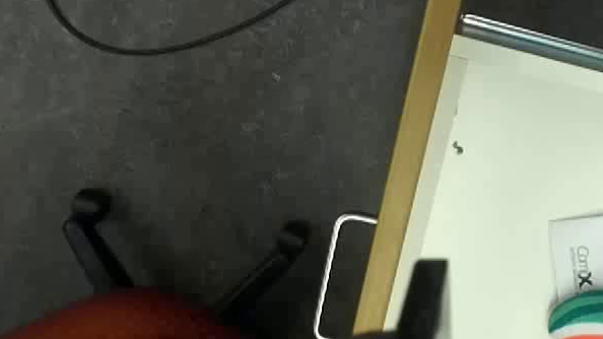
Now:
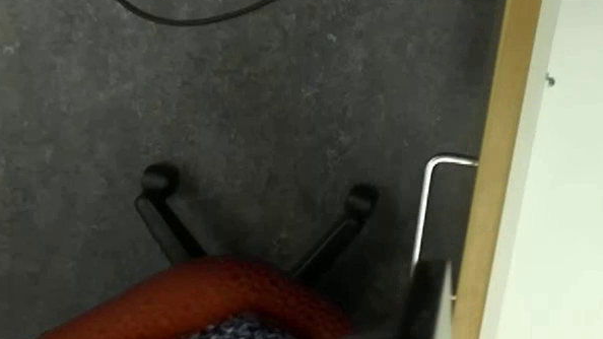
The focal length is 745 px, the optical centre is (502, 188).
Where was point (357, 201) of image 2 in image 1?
[290, 237]
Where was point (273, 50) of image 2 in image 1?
[217, 84]
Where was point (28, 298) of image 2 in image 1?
out of view
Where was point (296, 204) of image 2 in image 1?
[229, 236]
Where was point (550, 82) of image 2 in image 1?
[458, 151]
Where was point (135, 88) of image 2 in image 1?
[74, 112]
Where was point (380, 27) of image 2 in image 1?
[324, 71]
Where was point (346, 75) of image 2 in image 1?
[288, 114]
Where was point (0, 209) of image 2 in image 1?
out of view
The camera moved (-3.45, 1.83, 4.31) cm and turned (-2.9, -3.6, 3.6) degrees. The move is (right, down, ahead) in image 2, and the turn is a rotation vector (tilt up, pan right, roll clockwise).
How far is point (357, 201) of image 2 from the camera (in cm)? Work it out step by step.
In image 1: (290, 237)
Lens distortion: small
With the camera's turn undone = (290, 237) rotated by (2.9, 3.6, -3.6) degrees = (342, 210)
Parallax in x = 342 - 357 = -15 px
Pixels from centre = 342 - 502 = -160 px
Depth = (focal length * move right - pixels from centre * move ahead) / parallax = (745 * (-3.45) - (-160) * 4.31) / (-15) = (-2570.25 - (-689.6)) / (-15) = -1880.65 / (-15) = 125.4 cm
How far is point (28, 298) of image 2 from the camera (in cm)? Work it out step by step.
In image 1: out of view, so can't triangulate
Depth: about 138.4 cm
